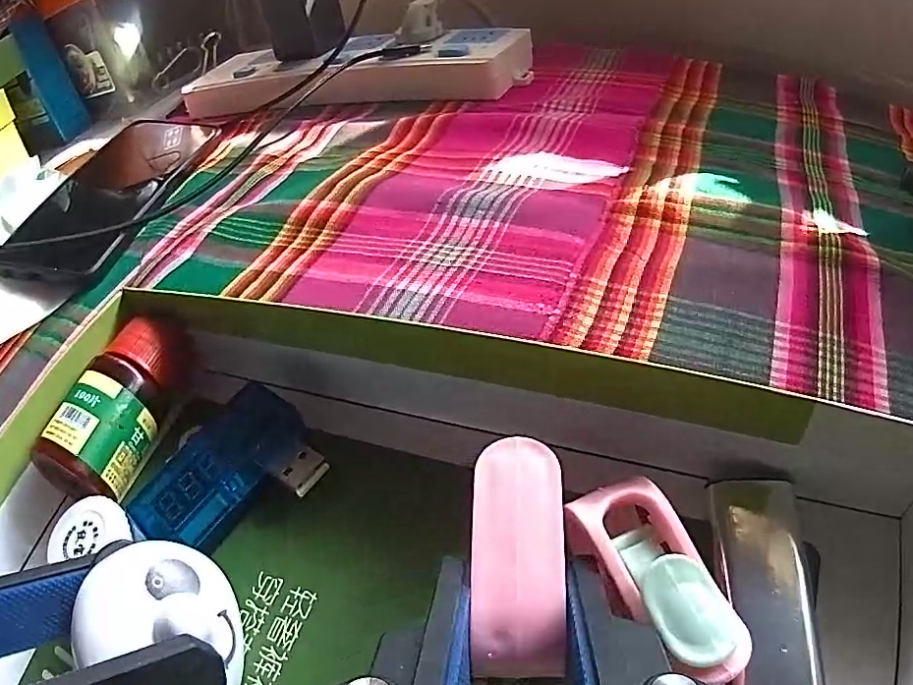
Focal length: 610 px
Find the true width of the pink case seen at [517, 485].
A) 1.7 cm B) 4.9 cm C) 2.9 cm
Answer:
A) 1.7 cm
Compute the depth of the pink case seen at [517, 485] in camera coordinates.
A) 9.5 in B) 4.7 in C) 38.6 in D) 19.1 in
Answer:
B) 4.7 in
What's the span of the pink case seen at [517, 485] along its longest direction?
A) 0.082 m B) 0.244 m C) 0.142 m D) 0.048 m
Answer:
D) 0.048 m
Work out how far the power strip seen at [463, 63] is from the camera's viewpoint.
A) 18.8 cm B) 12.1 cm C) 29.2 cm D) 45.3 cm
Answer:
C) 29.2 cm
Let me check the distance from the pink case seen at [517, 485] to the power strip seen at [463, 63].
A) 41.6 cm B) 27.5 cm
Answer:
B) 27.5 cm
